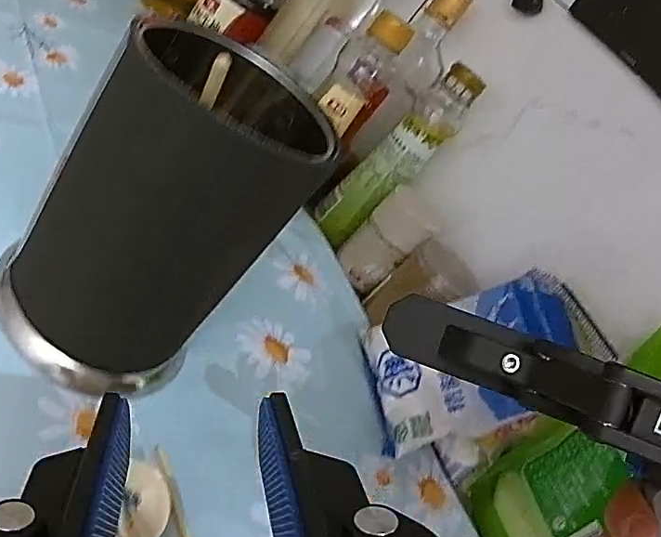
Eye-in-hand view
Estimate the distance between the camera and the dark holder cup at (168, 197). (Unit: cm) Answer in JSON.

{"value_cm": 21.0}

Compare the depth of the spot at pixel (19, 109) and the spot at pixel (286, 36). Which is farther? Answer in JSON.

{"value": "spot at pixel (286, 36)"}

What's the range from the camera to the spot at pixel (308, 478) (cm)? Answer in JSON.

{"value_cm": 9.3}

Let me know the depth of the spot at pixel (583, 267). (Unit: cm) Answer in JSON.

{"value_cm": 44.0}

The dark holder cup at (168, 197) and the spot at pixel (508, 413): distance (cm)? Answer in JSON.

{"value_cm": 30.9}

